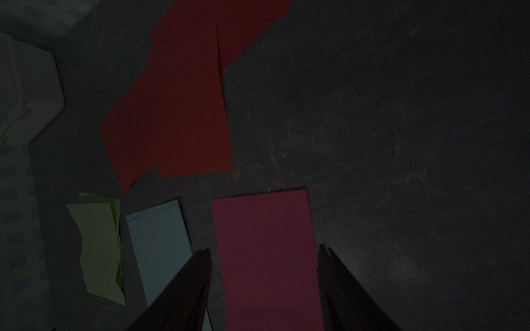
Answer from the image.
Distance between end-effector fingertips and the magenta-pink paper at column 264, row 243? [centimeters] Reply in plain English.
From the end effector fingertips to the magenta-pink paper at column 264, row 243 it is 17 centimetres.
